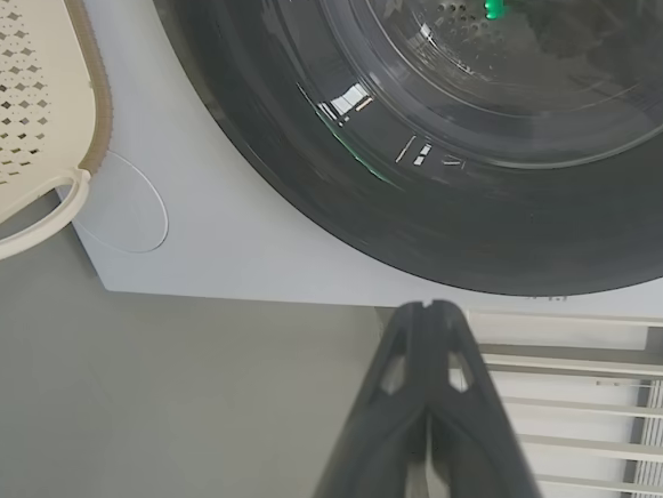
The point at (368,168) — depth?
(A) 39.0 centimetres (B) 56.4 centimetres
-> A
Q: distance between the point at (473,151) and the point at (523,292)?
(A) 5.8 centimetres (B) 21.1 centimetres (C) 3.0 centimetres (D) 11.0 centimetres
-> D
If you stretched a string from the point at (365,15) straight to the point at (368,94), how long would it be?
(A) 19.1 centimetres (B) 5.5 centimetres (C) 8.4 centimetres (D) 12.6 centimetres
-> B
Distance of the point at (368,94) from the lens?
(A) 38.7 centimetres (B) 74.4 centimetres (C) 143.1 centimetres (D) 20.1 centimetres
-> A
depth from camera for the point at (130,248)
(A) 139.5 centimetres (B) 88.0 centimetres (C) 55.5 centimetres
-> C
Depth reading at the point at (365,15)?
(A) 38.4 centimetres (B) 21.2 centimetres (C) 6.4 centimetres (D) 11.7 centimetres
-> A
